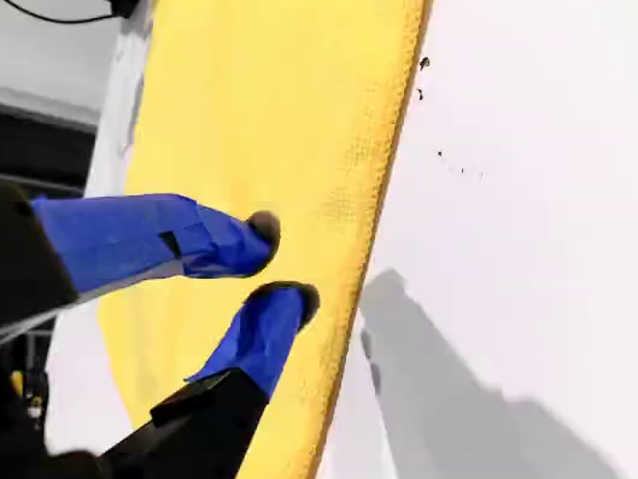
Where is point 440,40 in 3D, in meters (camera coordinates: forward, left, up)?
(0.140, -0.032, 0.051)

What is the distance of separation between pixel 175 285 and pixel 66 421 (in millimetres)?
391

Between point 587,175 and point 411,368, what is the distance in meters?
0.062

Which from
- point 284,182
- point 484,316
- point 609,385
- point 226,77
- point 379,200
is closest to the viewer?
point 609,385

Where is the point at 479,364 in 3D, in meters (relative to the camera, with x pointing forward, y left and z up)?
(0.118, -0.035, -0.027)

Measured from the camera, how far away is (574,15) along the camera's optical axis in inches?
4.22

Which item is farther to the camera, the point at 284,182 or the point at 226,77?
the point at 226,77

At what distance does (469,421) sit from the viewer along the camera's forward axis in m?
0.118

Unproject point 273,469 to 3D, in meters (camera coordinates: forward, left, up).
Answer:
(0.181, 0.015, -0.076)

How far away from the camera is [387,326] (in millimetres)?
145

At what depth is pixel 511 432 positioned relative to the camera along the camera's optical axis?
109 millimetres

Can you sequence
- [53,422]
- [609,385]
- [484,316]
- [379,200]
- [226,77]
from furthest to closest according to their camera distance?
[53,422] > [226,77] > [379,200] > [484,316] > [609,385]

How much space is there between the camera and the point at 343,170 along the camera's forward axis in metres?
0.166

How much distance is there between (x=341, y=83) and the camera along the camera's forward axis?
17.3 cm

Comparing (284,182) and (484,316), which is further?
(284,182)

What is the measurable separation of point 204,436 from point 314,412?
0.085 meters

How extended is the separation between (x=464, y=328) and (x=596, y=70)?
5.9cm

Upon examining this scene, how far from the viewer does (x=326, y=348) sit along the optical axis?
164 mm

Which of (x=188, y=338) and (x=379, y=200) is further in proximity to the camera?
(x=188, y=338)

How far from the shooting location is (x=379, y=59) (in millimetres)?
157

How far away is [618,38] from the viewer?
0.099m

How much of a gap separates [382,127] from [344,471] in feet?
0.321

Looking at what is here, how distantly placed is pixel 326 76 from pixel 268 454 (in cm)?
12.8
